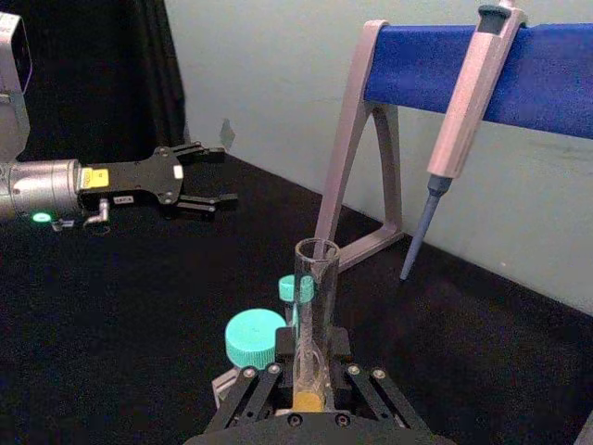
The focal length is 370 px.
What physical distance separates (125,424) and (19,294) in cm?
24.3

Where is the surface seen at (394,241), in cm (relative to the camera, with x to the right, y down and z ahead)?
(13.8, 2.6, 50.5)

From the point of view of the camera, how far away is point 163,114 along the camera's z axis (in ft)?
3.076

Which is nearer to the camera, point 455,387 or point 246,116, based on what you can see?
point 455,387

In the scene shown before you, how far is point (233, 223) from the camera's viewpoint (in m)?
0.554

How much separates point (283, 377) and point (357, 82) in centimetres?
30.4

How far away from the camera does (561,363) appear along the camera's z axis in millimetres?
322

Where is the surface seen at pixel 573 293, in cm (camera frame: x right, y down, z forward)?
(29.8, 7.6, 38.7)

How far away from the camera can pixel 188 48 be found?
841mm

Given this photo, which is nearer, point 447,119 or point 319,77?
point 447,119

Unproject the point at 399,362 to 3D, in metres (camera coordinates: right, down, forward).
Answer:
(0.095, 0.126, 0.328)

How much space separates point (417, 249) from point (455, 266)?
17.1cm

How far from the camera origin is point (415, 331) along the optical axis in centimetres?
36.0

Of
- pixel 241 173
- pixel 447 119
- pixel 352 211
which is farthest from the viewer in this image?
pixel 241 173

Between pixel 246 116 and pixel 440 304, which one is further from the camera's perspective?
pixel 246 116

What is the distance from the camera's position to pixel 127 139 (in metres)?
0.938

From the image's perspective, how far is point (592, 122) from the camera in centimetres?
22.9

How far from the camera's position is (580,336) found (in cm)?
34.9

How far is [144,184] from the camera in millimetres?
361

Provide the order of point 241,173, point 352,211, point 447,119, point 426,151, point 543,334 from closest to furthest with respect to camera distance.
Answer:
point 447,119
point 543,334
point 426,151
point 352,211
point 241,173

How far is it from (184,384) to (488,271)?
0.365 metres

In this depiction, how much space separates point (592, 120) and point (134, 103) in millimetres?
941

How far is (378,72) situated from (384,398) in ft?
0.995
